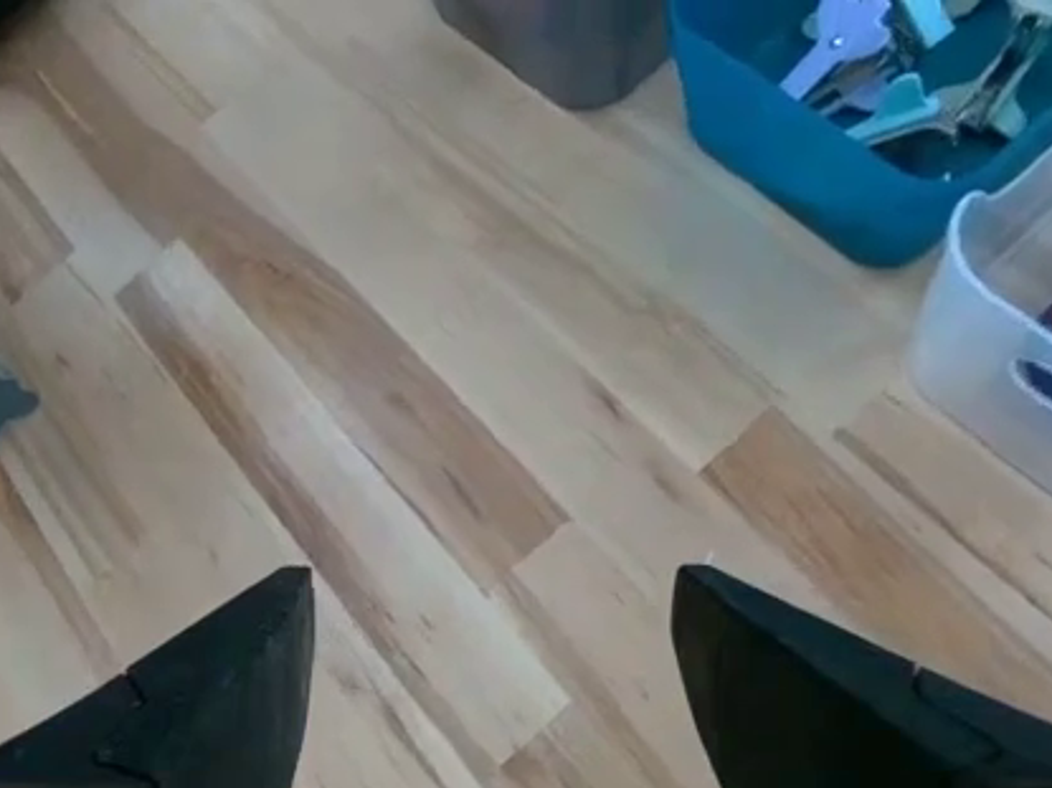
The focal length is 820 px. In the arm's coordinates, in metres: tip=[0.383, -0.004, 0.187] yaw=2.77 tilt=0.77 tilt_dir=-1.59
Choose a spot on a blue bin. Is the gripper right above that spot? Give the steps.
Blue bin: pixel (878, 211)
Going straight down, the gripper lands at: (637, 693)
Error right in the picture ≈ 0.093 m
Error up in the picture ≈ 0.149 m
Picture right, in the arm's axes = (cos(yaw), sin(yaw)) = (cos(2.77), sin(2.77)) = (-0.932, 0.363)
Picture up, in the arm's axes = (-sin(yaw), cos(yaw)) = (-0.363, -0.932)
Move = error right × picture right + error up × picture up = 0.093 × (-0.932, 0.363) + 0.149 × (-0.363, -0.932) = (-0.141, -0.105) m
New position = tip + move = (0.383, -0.004) + (-0.141, -0.105) = (0.242, -0.109) m
Distance to move = √((-0.141)² + (-0.105)²) = 0.176 m
Lined up (within 0.02 m)? 0.176 ≥ 0.02, so no
